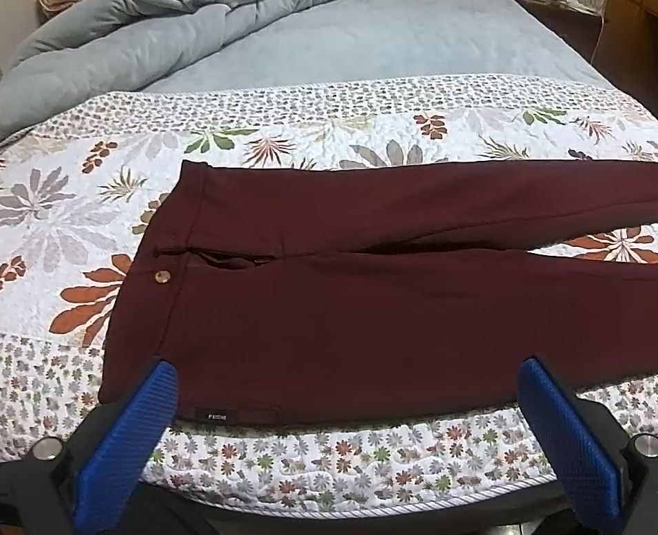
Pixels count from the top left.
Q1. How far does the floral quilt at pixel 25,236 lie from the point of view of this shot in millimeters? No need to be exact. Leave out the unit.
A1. 519

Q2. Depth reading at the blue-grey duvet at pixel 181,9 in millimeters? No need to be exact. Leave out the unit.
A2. 1037

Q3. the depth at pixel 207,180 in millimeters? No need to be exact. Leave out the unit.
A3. 593

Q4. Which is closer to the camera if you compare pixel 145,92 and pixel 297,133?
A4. pixel 297,133

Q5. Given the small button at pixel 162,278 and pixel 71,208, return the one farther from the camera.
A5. pixel 71,208

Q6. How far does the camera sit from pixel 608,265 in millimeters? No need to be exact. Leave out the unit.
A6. 456

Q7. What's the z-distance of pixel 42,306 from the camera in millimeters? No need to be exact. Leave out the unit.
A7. 433

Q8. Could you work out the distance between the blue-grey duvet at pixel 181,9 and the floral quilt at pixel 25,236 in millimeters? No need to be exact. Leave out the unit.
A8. 888

